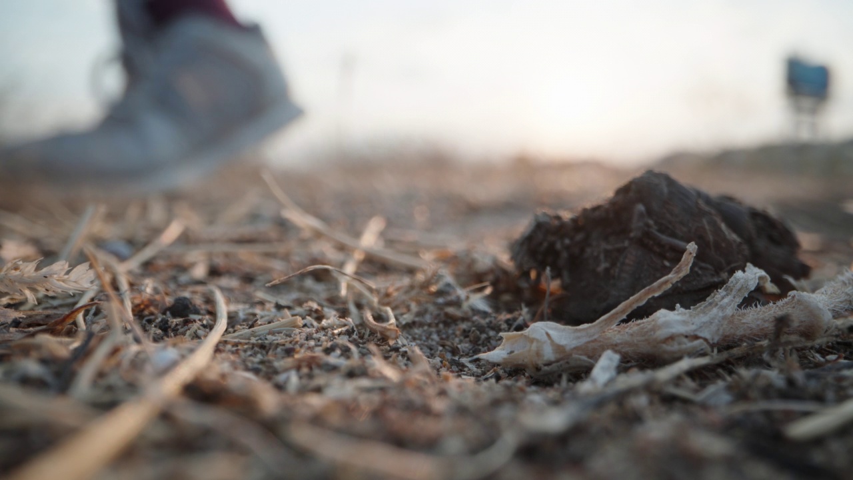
camera-to-dark clump of dirt distance (cm):
14.9
depth at the white dried plant debris @ (x=676, y=327) (cm):
12.0
front-most of pixel (x=24, y=272), pixel (x=573, y=315):
pixel (x=24, y=272)
deeper object, pixel (x=728, y=327) vs pixel (x=252, y=409):
pixel (x=728, y=327)
Distance (the white dried plant debris @ (x=676, y=327), the dark clump of dirt @ (x=652, y=248)) (cm):
3.4
dist pixel (x=24, y=272) to pixel (x=573, y=315) (cm):
12.6
